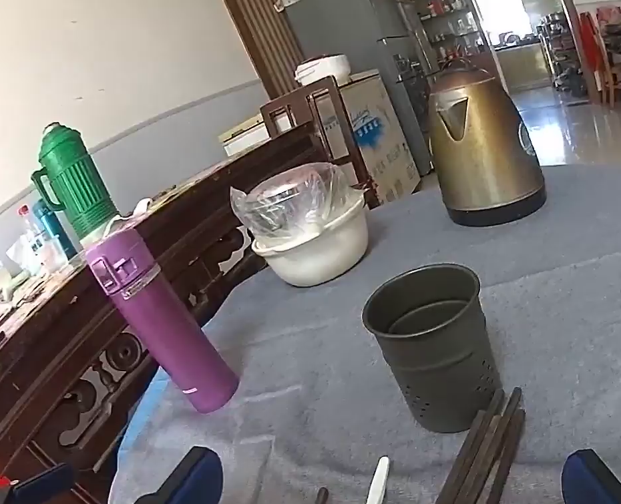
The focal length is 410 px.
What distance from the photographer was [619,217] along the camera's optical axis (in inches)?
16.09

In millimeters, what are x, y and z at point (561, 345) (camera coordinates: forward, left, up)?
(286, -206, -72)

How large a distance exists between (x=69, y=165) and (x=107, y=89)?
41.08 inches

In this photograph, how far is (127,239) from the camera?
1.268 feet

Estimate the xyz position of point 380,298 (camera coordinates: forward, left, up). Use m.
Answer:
(0.290, -0.050, -0.033)

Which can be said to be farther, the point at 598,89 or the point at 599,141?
the point at 598,89

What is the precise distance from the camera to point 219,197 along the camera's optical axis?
784 mm

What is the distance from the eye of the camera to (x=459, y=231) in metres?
0.553

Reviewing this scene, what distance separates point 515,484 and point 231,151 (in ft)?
6.614

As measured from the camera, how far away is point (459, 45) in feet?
12.948

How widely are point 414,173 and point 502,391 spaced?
263.9 cm

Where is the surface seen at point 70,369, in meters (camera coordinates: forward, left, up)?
(0.500, 0.352, -0.145)

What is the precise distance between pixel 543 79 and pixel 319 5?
2848 millimetres

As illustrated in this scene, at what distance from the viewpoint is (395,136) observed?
256.6cm

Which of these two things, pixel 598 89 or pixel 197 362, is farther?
pixel 598 89

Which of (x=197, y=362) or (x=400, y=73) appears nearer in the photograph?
(x=197, y=362)

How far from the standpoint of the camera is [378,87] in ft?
8.222

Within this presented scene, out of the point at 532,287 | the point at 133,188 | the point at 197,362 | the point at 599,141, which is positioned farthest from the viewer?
the point at 599,141

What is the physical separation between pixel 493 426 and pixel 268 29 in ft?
10.050

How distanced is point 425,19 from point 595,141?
2538 mm

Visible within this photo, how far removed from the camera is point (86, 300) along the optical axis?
0.541m

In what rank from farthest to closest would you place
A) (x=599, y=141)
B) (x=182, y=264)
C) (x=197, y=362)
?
(x=599, y=141) → (x=182, y=264) → (x=197, y=362)

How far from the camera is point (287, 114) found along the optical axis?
1.754 metres
